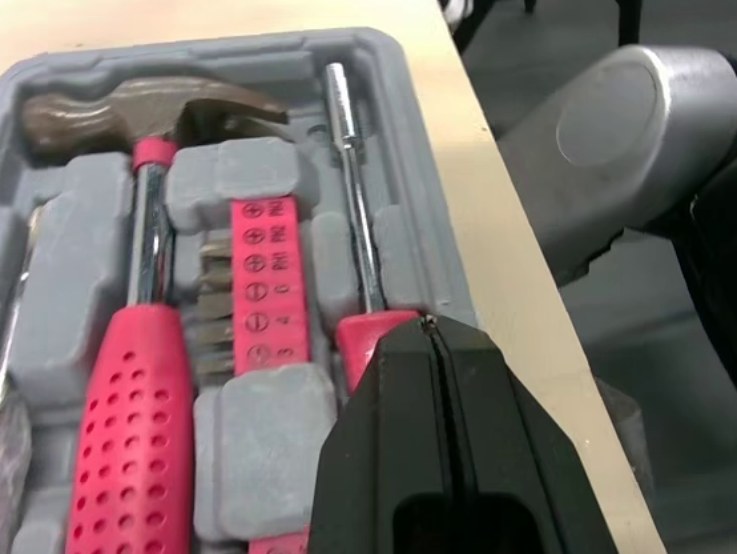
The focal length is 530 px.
Q: Given the pink-handled screwdriver @ x=353, y=197 and the point at x=67, y=73, return the one farther from the camera.
A: The point at x=67, y=73
Q: Report the depth value at the point at x=562, y=95.
A: About 28.9 cm
Q: Give me the direct distance from the point at x=562, y=95 to the pink-handled screwdriver @ x=353, y=197.
A: About 20.7 cm
Q: Camera-to-point at x=121, y=420 range?
A: About 10.5 cm
Q: Would the point at x=148, y=184 be more than 20 cm from the camera in this shot? Reply YES or NO.
A: NO
